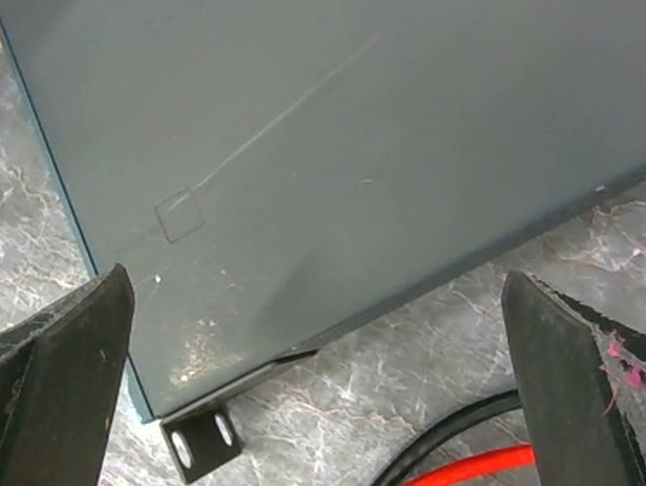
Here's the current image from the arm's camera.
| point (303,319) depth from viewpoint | 19.4 cm. |
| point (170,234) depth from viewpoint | 20.8 cm. |
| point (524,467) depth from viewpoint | 21.6 cm. |
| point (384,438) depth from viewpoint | 22.8 cm. |
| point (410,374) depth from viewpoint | 22.8 cm. |
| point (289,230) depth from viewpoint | 19.8 cm. |
